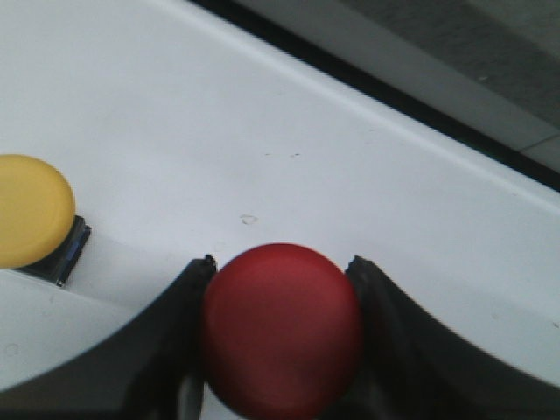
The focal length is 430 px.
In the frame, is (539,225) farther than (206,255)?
Yes

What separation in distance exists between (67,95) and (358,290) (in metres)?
0.192

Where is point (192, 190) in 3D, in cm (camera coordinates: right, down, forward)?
(-4.9, 0.0, 23.6)

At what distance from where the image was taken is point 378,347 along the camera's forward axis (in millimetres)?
92

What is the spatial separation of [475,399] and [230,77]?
234mm

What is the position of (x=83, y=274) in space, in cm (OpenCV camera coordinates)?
(-9.4, 4.0, 20.6)

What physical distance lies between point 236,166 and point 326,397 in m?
0.172

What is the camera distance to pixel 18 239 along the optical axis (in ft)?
0.446

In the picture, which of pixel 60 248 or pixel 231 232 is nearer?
pixel 60 248

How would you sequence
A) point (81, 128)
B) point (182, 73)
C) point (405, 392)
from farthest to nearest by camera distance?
point (182, 73) > point (81, 128) > point (405, 392)

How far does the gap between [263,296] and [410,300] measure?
0.033 metres

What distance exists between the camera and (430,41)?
241 mm

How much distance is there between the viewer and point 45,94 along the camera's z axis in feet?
0.732

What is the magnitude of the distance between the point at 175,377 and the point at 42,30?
0.220m

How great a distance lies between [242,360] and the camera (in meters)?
0.092

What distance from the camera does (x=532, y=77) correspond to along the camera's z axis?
0.792 feet

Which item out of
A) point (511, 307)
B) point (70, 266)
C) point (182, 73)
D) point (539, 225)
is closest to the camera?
point (70, 266)

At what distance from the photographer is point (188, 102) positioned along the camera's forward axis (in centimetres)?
25.0

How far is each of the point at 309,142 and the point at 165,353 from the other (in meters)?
0.208

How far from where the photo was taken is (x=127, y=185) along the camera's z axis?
8.84 inches

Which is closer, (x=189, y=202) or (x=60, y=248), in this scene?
(x=60, y=248)

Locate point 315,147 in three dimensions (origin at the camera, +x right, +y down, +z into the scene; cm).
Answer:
(2.2, -2.8, 27.3)

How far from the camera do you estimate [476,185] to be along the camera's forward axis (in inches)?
12.30
